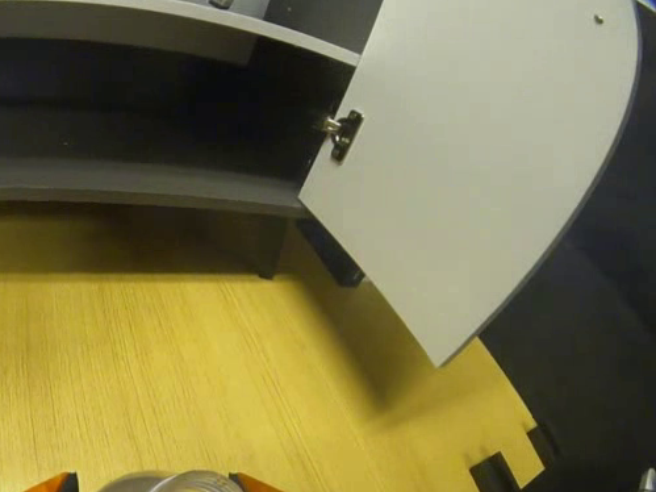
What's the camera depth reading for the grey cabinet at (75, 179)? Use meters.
Around 0.319 meters.

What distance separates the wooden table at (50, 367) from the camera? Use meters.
Around 0.274 meters.

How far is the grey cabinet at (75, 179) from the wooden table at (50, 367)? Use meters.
Around 0.193 meters.

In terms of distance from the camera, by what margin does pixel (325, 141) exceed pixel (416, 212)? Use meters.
Around 0.082 meters.

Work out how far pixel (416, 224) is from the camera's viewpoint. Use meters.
Around 0.348 meters.

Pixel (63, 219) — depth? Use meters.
Around 0.443 meters.

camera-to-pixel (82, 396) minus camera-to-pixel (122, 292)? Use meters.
Around -0.120 meters.

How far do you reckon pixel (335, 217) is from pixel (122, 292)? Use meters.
Around 0.234 meters.

